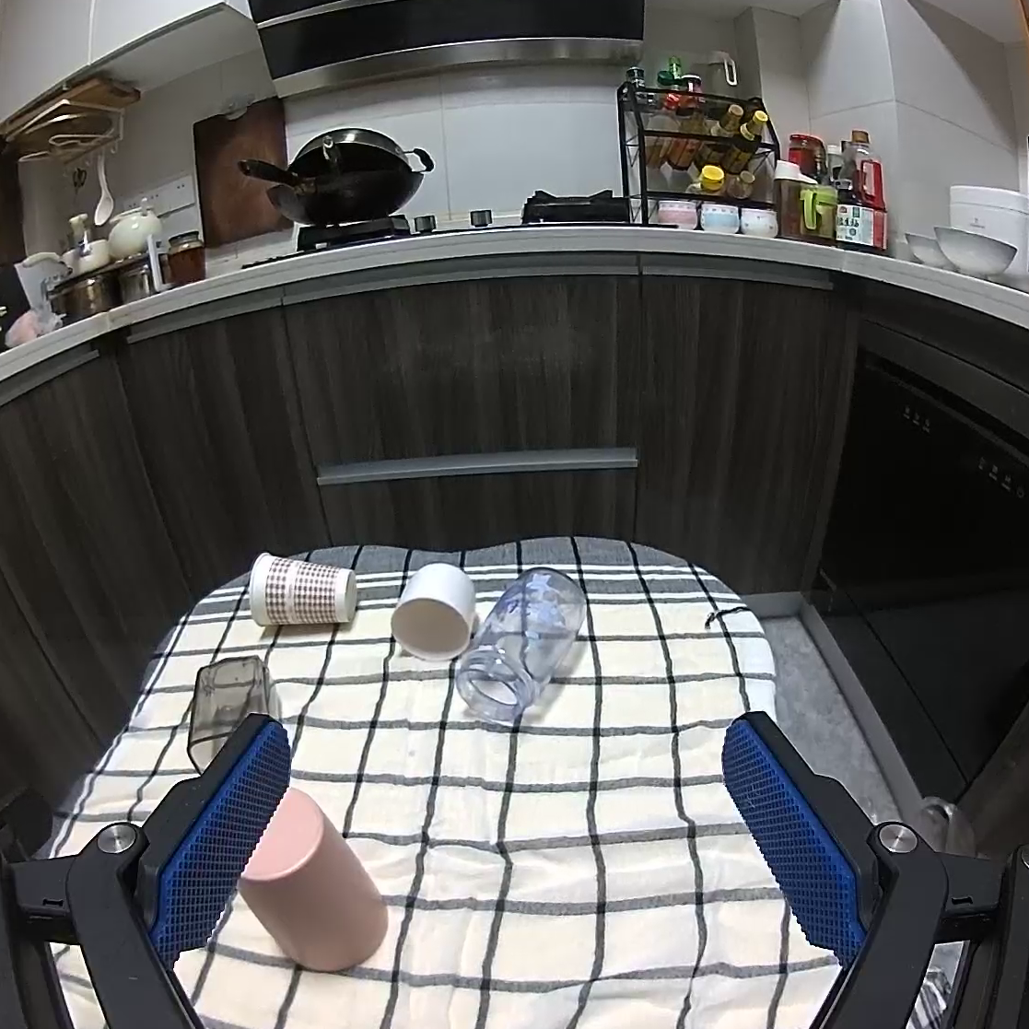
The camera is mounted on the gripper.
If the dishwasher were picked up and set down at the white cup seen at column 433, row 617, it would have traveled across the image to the left.
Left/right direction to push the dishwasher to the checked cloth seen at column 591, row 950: left.
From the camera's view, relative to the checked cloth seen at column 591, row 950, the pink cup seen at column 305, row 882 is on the left.
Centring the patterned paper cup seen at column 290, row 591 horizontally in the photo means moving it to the right.
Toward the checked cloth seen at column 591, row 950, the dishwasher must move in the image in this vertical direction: down.
